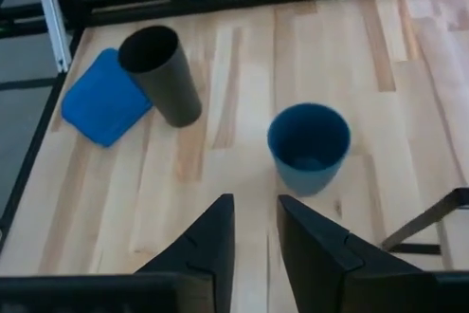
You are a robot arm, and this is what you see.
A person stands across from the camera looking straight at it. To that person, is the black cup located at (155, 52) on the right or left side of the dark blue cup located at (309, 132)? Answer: right
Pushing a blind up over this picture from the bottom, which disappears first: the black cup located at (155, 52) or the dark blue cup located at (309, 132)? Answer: the dark blue cup
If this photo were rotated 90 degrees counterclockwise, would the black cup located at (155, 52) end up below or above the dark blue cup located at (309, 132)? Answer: below
